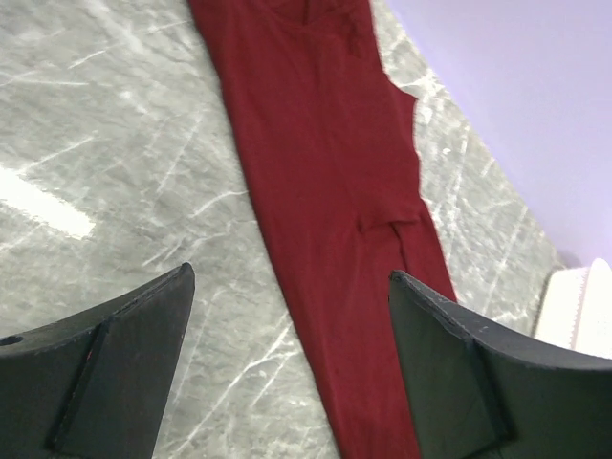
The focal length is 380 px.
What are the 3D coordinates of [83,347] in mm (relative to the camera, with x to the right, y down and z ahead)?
(-46, 24, 76)

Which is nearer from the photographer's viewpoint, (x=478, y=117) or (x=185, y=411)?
(x=185, y=411)

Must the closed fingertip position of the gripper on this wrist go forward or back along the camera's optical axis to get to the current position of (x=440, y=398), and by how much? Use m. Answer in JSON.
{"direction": "back", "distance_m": 0.058}

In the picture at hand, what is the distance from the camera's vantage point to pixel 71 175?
0.870 ft

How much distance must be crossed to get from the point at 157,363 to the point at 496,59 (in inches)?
22.71

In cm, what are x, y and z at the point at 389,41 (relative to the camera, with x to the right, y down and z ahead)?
(11.5, -25.7, 50.2)

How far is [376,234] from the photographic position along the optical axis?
0.446 metres

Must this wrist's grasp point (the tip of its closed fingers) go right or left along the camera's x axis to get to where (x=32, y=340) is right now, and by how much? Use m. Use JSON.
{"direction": "left", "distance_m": 0.049}

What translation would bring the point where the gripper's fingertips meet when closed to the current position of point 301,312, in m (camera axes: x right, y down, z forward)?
(0.003, 0.063, 0.227)

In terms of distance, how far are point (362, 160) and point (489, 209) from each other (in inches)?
12.53

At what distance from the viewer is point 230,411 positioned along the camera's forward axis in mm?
328

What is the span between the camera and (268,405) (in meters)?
0.351

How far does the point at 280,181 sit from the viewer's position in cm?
37.1

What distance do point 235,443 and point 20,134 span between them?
11.61 inches

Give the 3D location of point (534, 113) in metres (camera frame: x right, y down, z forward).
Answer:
(0.346, -0.179, 0.558)

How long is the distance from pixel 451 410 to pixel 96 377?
3.15 inches

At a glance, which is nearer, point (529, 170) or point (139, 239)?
point (139, 239)

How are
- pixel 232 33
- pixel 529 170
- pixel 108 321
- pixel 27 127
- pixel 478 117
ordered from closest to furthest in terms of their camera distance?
pixel 108 321, pixel 27 127, pixel 232 33, pixel 478 117, pixel 529 170

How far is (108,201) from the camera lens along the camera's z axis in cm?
27.9

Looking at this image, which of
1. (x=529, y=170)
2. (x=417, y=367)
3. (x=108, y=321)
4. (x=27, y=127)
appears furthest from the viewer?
(x=529, y=170)

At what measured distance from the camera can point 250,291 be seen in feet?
1.137

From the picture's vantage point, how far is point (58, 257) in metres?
0.257

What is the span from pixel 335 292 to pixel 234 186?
15.6 centimetres

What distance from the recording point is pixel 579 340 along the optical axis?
635 millimetres

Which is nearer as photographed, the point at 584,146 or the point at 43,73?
the point at 43,73

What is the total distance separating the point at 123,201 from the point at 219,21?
183mm

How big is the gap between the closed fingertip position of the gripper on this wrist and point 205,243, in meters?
0.192
